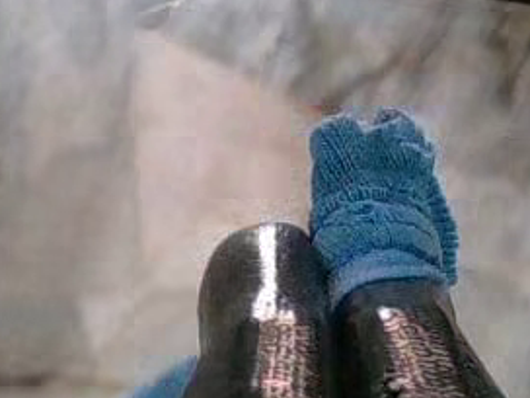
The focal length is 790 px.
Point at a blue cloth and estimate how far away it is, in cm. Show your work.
Pixel: (382, 221)
Edge pixels: (312, 215), (440, 191)
Apparent size = sqrt((440 - 312)**2 + (215 - 191)**2) = 130 px
Real size ~ 1.6 cm
Depth = focal length * real size / apparent size = 790 * 1.6 / 130 = 9.7 cm
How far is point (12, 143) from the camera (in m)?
0.933
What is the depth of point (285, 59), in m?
1.051
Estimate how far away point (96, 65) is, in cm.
100.9
